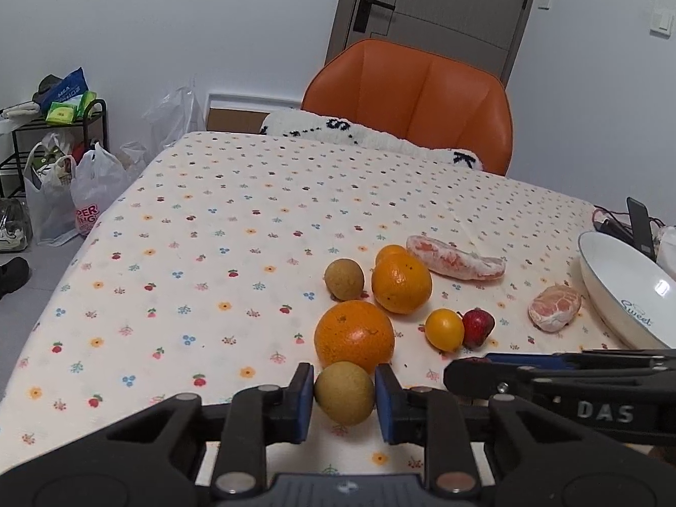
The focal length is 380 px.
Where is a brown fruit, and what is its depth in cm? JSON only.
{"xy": [343, 399], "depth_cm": 14.2}
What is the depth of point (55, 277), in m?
1.127
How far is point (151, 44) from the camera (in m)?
1.247
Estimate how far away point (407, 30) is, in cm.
139.1
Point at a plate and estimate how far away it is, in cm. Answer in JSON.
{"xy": [644, 300], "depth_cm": 34.4}
